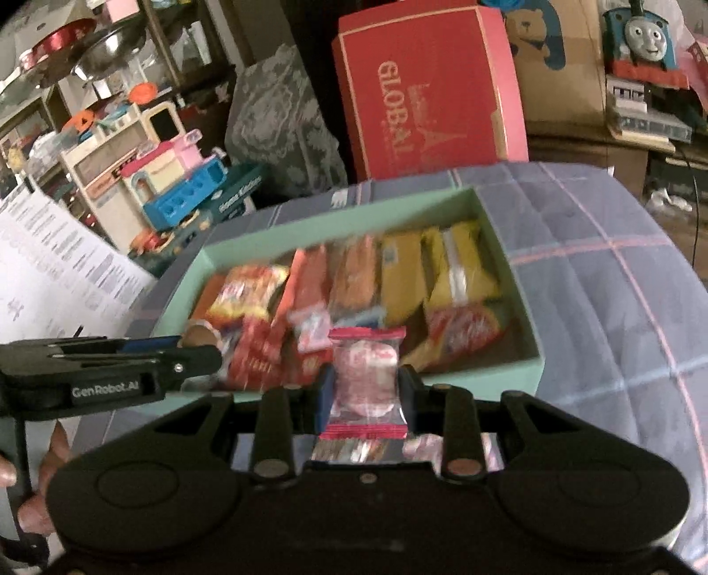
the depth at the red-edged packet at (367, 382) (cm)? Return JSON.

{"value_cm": 13.5}

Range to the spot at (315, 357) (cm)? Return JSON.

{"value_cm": 28.2}

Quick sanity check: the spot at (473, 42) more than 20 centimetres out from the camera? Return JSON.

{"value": true}

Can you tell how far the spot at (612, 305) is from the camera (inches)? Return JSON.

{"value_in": 9.8}

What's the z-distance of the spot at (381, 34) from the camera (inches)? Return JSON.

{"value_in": 18.7}

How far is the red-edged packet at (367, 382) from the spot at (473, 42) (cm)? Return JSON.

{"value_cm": 59.4}

